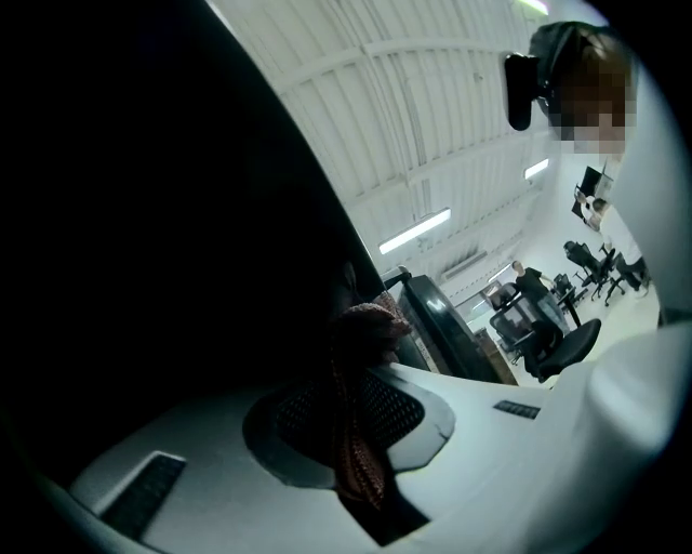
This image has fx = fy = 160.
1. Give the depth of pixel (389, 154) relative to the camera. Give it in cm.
165.7cm
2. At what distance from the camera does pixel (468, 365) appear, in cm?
13.2cm
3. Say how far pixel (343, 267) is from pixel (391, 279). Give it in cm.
11.5cm
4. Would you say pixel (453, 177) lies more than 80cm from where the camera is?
yes
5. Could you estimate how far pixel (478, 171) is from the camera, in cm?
193.3cm
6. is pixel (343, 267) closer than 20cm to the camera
yes
